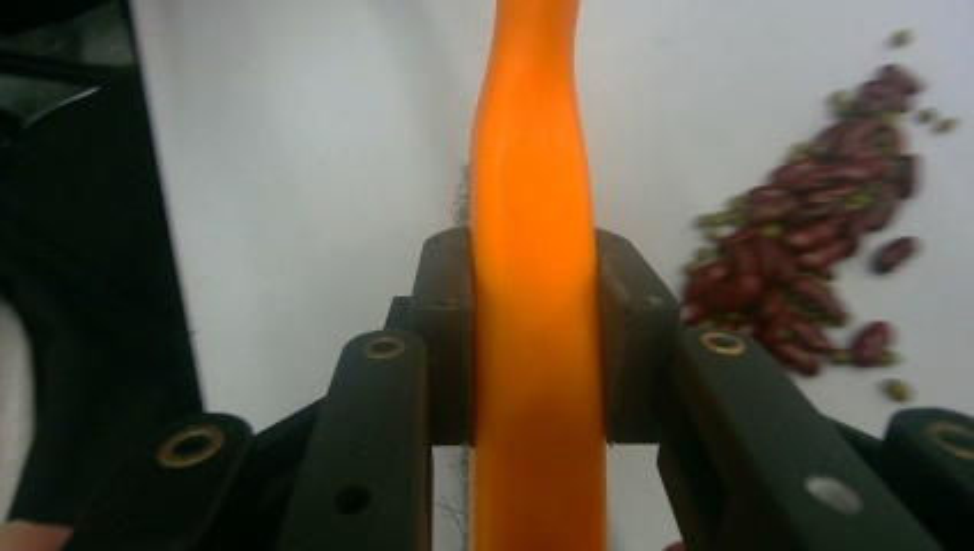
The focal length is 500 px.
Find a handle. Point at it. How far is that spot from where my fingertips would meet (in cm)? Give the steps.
Where the fingertips would meet: pixel (525, 304), depth ≈ 11.2 cm
Handle: pixel (534, 285), depth ≈ 8.2 cm
Ahead = object depth - fingertip depth = 8.2 - 11.2 = -3.0 cm
Right of the fingertips ≈ -0.1 cm
Down from the fingertips ≈ -0.5 cm
Total distance = √(ahead² + right² + down²) = √((-3.0)² + (-0.1)² + (-0.5)²) = 3.0 cm
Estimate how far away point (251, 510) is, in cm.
6.0
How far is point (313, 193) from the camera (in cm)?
19.7
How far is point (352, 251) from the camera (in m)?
0.19
